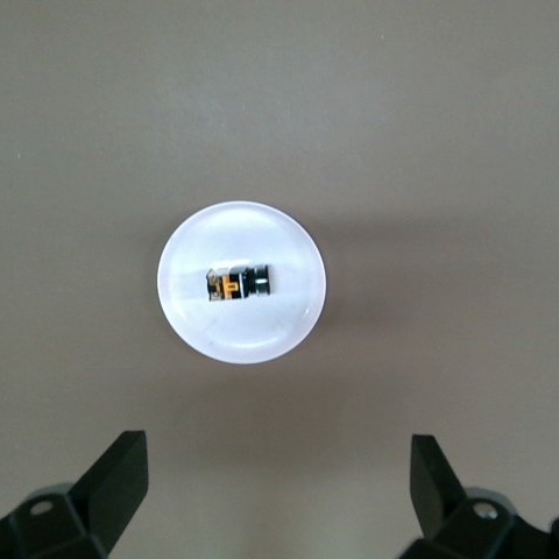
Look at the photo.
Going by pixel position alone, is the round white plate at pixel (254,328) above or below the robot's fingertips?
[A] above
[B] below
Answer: [A]
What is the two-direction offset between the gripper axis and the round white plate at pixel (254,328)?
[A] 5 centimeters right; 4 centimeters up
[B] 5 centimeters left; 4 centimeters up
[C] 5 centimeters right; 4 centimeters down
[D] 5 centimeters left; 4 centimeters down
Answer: [D]
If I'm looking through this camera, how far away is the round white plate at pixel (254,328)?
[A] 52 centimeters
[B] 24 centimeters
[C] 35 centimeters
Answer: [A]
